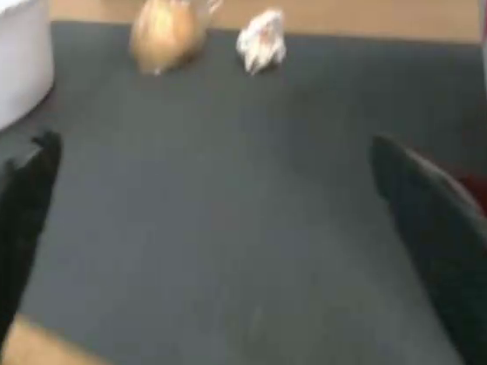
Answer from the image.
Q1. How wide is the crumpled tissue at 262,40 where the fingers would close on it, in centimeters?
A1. About 5.3cm

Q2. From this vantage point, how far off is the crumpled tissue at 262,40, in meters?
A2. About 0.454m

